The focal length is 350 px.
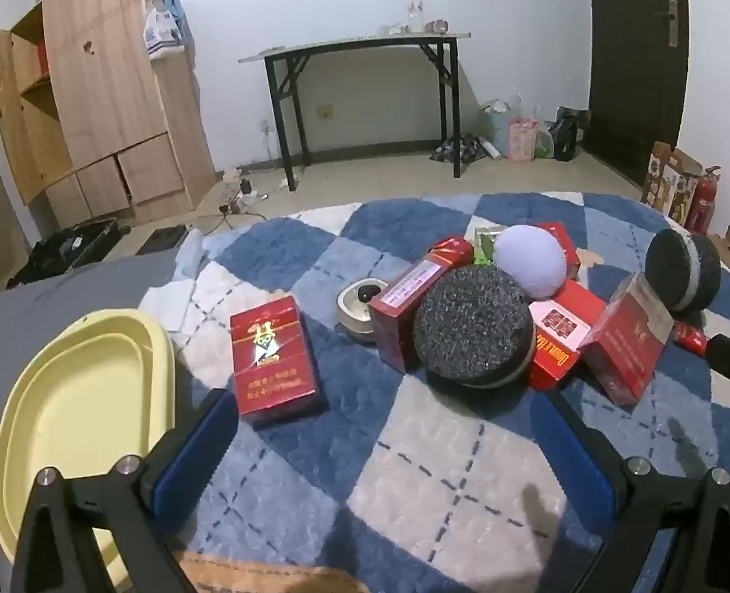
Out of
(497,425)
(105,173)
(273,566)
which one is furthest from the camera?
(105,173)

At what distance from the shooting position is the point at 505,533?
0.479 ft

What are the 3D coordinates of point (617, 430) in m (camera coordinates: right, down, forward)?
(0.163, 0.088, 0.168)

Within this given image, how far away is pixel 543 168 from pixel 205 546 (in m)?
2.074

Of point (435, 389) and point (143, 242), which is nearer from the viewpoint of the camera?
point (435, 389)

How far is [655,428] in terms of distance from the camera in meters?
0.158

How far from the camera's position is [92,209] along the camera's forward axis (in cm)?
155.4

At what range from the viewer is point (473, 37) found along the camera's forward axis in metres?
1.470

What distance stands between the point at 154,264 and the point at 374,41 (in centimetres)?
142.6

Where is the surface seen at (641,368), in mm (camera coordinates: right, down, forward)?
(183, 48, 171)

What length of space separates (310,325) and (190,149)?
1844 millimetres

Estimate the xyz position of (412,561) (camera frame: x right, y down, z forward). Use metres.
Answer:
(0.024, 0.145, 0.146)

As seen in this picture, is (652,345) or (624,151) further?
(624,151)

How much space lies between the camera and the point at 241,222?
148.5 cm

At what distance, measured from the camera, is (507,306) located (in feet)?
0.584

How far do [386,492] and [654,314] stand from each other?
0.223m

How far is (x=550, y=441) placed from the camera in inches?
3.46

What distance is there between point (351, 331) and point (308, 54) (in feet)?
5.443

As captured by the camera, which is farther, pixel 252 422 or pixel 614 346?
pixel 252 422

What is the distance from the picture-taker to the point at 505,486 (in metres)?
0.165

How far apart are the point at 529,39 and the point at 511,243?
81.38 inches

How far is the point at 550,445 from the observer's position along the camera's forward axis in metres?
0.088

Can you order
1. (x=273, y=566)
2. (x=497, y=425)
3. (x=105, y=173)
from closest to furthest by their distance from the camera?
(x=273, y=566)
(x=497, y=425)
(x=105, y=173)
